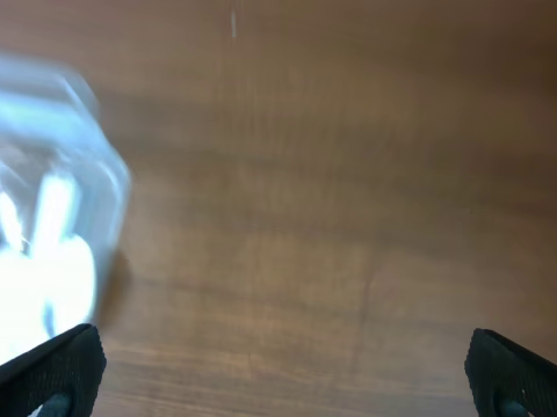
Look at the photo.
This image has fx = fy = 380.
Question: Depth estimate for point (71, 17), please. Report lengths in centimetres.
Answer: about 32.3 cm

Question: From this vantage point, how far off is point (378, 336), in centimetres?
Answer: about 26.8 cm

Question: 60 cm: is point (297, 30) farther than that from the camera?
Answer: no

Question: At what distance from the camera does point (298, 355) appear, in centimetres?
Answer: about 26.2 cm

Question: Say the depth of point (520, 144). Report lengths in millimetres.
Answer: about 314 mm

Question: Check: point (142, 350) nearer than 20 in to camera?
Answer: yes

